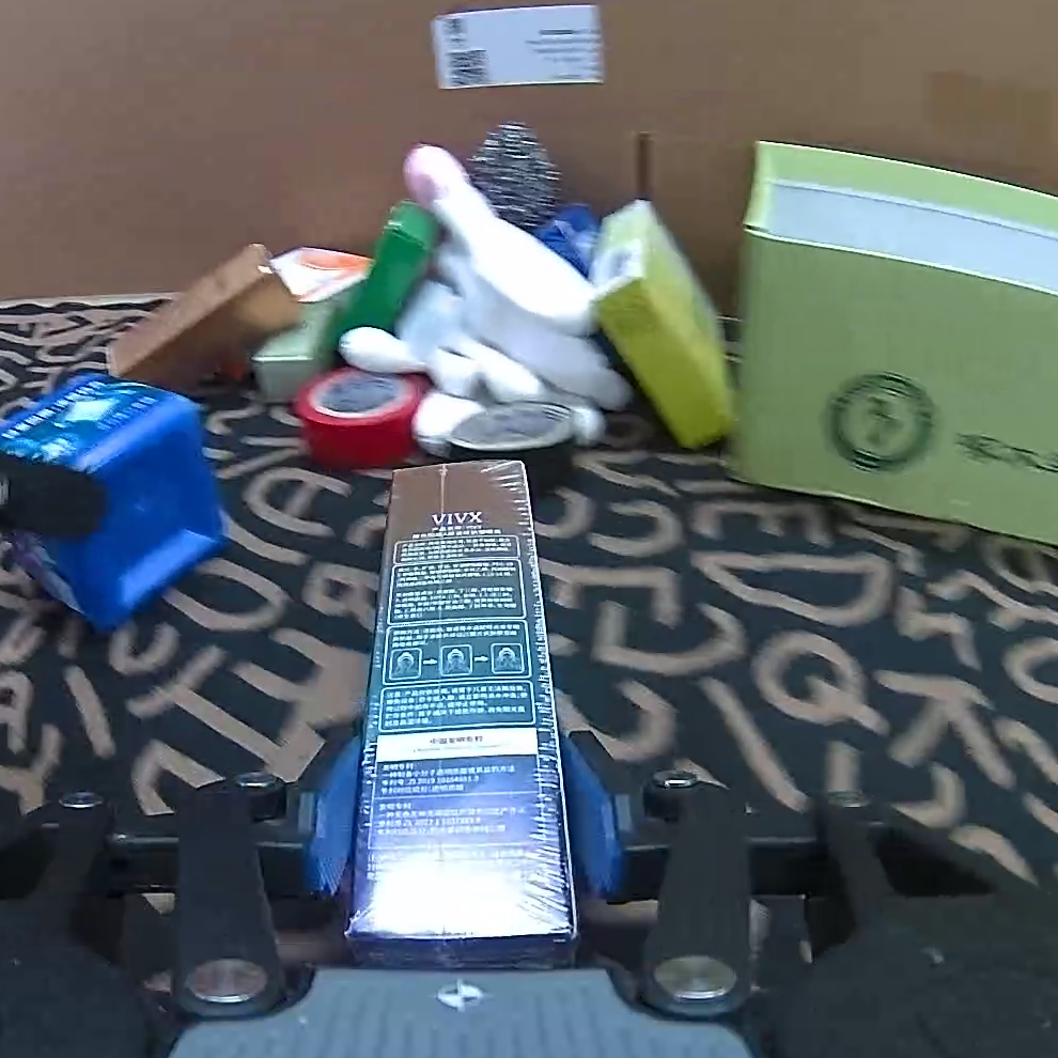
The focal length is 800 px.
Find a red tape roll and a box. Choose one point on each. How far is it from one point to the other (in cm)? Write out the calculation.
Red tape roll: pixel (353, 413), depth: about 27.3 cm
Box: pixel (460, 809), depth: about 11.8 cm
Gap across the image: about 9.6 cm
Depth gap = 27.3 - 11.8 = 15.5 cm
Distance = sqrt(gap across the image^2 + depth gap^2) = sqrt(9.6^2 + 15.5^2) = 18.2 cm
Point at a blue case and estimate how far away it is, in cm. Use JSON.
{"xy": [134, 437], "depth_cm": 19.9}
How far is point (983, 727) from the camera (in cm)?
16.8
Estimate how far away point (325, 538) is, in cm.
24.7
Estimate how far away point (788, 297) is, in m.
0.208
